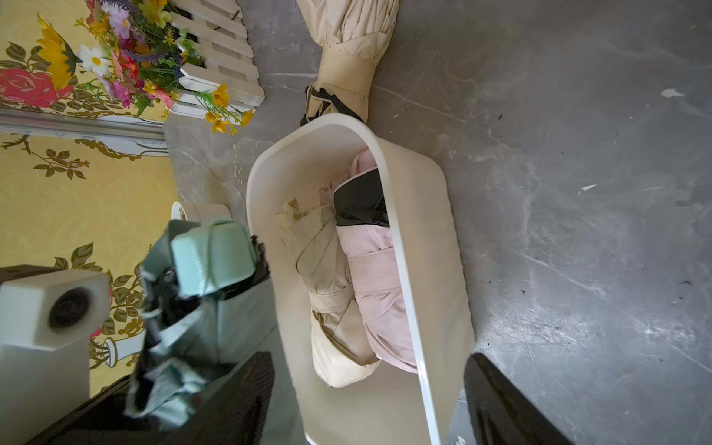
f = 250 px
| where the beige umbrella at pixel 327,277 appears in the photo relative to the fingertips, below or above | above |
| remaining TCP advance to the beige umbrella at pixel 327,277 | 118 mm |
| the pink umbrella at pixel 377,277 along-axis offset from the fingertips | 91 mm |
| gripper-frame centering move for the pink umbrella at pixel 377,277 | 10 mm to the right and 32 mm down |
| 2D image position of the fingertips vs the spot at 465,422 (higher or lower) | higher |
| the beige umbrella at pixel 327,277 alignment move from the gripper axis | 33 mm to the left and 53 mm down |
